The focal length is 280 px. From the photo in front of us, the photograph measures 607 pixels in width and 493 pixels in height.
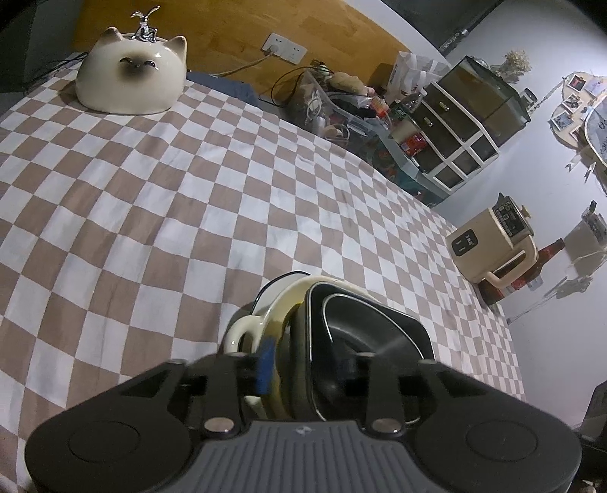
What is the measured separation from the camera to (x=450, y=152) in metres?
0.78

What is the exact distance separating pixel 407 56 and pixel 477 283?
928mm

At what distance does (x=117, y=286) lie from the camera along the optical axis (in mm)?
195

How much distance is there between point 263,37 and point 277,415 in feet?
3.85

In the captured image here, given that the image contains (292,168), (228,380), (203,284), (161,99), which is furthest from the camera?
(292,168)

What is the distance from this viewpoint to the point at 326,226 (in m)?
0.38

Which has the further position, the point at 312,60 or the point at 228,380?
the point at 312,60

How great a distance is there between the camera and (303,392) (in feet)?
0.47

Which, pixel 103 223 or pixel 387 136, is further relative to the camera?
pixel 387 136

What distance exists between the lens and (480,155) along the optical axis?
31.46 inches

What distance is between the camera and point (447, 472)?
0.132ft

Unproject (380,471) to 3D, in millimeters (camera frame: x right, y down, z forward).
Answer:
(15, 38, 45)

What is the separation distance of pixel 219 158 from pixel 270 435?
358mm

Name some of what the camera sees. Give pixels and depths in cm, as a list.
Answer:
- kettle (489, 246): 53.8 cm
- dark metal tray (364, 326): 20.4 cm

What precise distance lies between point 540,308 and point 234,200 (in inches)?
36.13

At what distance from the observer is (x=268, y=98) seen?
1.00 meters

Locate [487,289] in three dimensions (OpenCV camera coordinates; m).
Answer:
(0.465, 0.031, 0.603)

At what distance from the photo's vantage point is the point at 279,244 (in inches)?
12.40
